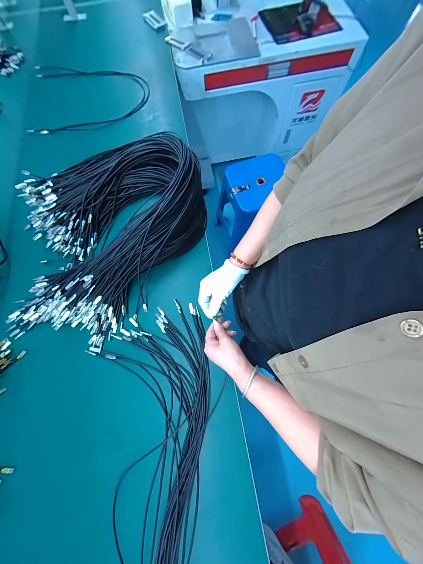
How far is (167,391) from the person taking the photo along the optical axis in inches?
19.25

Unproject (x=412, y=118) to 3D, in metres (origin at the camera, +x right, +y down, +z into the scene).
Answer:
(0.137, -0.111, 0.140)

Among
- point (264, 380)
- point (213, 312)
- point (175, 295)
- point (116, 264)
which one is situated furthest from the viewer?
point (175, 295)

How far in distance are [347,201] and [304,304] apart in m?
0.095

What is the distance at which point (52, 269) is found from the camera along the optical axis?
572 mm

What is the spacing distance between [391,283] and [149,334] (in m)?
0.478

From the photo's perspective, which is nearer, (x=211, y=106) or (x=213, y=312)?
(x=213, y=312)

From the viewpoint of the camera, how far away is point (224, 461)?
0.477 meters

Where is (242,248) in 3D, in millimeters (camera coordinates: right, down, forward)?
(58, -63, 386)

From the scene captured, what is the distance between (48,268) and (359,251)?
0.704 meters

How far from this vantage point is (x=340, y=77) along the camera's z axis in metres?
1.005

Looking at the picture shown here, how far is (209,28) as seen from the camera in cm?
92.6

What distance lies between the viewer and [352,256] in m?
0.166

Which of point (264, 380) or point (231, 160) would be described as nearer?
point (264, 380)

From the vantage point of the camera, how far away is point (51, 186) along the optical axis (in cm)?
56.1

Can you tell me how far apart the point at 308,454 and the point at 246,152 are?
1.732 meters

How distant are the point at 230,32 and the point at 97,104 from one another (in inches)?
25.93

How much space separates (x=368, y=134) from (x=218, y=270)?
0.293 m

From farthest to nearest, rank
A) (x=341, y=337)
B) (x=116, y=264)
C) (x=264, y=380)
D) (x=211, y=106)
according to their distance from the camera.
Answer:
(x=211, y=106)
(x=116, y=264)
(x=264, y=380)
(x=341, y=337)

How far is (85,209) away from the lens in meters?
0.566

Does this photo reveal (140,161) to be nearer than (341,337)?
No

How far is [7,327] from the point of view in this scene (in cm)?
54.0

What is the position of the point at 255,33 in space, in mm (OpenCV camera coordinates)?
(193, -1102, 915)
